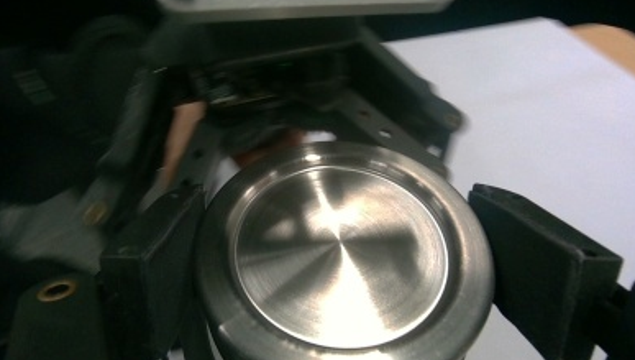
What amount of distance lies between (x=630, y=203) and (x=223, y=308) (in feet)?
1.149

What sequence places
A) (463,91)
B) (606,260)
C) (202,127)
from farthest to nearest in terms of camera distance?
(463,91)
(202,127)
(606,260)

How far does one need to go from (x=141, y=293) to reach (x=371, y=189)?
0.053m

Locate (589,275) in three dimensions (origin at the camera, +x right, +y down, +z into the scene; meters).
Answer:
(0.049, 0.017, 0.065)

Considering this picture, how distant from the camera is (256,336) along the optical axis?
64mm

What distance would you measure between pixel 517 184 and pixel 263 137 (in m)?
0.267

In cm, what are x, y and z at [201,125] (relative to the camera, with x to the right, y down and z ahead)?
(-3.9, -1.8, 11.7)

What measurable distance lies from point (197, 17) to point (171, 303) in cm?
5.5

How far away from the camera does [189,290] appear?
76mm

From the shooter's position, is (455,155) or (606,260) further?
(455,155)

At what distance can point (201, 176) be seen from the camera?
0.112m

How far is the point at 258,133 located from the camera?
4.86 inches

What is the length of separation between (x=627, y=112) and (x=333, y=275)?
43.3 cm

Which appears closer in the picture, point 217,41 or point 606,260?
point 606,260

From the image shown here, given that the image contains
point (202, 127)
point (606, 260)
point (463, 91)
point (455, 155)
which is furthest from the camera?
point (463, 91)

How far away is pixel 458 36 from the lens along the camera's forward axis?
48.4cm

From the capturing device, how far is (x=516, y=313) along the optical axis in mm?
79

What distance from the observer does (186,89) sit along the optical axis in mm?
120

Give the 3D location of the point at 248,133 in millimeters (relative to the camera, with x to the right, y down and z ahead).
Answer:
(-23, -16, 121)

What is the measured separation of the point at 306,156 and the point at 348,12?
3.3cm

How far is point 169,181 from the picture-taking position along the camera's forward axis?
0.370ft

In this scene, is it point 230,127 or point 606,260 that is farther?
point 230,127

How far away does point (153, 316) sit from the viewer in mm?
62
